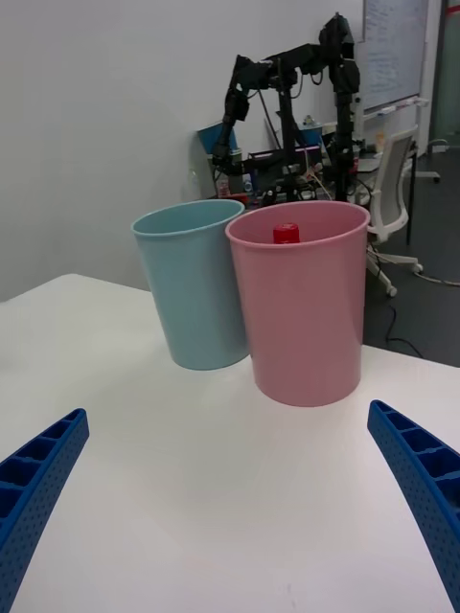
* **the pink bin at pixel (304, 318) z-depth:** 16 inches.
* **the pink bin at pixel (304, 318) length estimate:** 11 inches.
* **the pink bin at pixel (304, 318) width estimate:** 6 inches.
